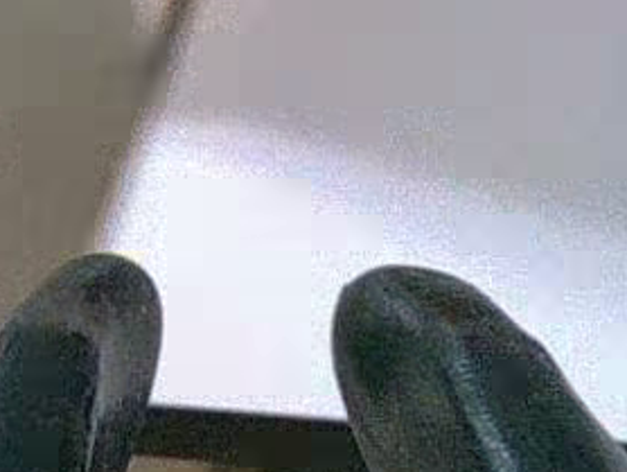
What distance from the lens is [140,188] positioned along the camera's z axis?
22.7 centimetres

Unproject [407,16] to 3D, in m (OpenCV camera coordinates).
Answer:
(0.029, -0.070, 0.296)

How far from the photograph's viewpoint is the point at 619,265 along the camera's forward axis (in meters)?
0.206

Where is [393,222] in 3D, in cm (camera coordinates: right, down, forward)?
(1.8, -0.3, 21.7)

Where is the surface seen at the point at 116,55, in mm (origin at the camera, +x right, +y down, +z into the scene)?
(-67, -62, 302)

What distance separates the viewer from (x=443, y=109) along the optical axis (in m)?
0.254

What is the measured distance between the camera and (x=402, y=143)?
242mm

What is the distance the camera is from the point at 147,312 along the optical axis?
9.8 cm

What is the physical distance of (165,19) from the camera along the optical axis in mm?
306

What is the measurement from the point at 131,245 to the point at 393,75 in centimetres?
10.0

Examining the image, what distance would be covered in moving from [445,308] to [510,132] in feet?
0.557

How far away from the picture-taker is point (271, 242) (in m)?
0.211

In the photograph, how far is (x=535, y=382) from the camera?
74 millimetres

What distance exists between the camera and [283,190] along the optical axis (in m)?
0.227
